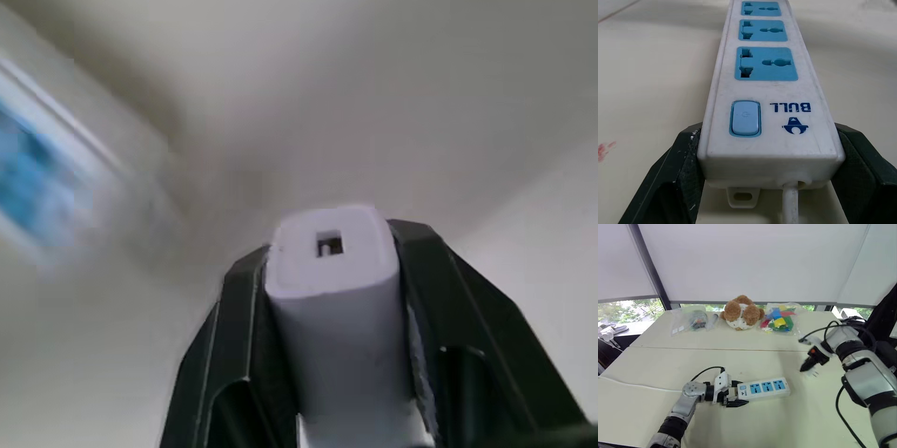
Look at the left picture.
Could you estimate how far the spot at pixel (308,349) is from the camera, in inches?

Approx. 2.9 inches

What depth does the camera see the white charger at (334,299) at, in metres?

Approx. 0.071 metres

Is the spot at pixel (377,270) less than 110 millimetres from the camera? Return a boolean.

True

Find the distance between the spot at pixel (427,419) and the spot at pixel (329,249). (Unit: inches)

Approx. 1.2 inches

